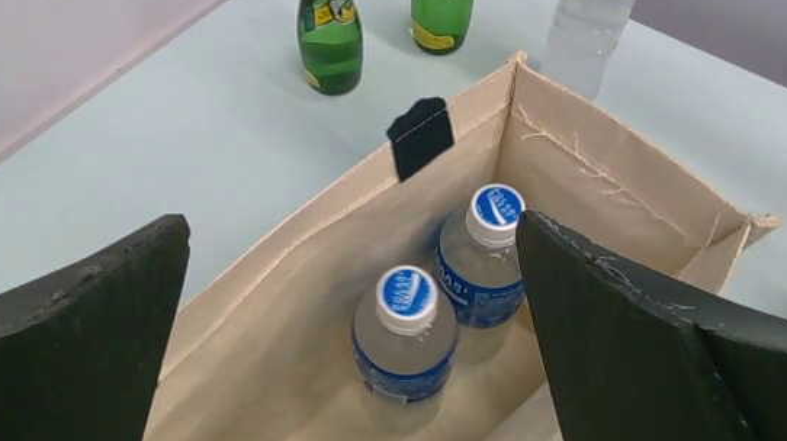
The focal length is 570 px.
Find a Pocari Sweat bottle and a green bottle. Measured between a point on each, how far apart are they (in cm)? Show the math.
Pocari Sweat bottle: at (405, 331), depth ≈ 28.7 cm
Green bottle: at (328, 16), depth ≈ 54.7 cm
Difference in the image plane ≈ 23.0 cm
Depth difference = 54.7 - 28.7 = 26.0 cm
Straight-line distance = sqrt(difference in the image plane^2 + depth difference^2) = sqrt(23.0^2 + 26.0^2) = 34.7 cm
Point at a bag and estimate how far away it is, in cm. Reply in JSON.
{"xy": [263, 414], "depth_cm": 37.2}
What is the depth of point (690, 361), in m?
0.073
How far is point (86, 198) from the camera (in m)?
0.577
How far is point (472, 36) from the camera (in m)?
0.675
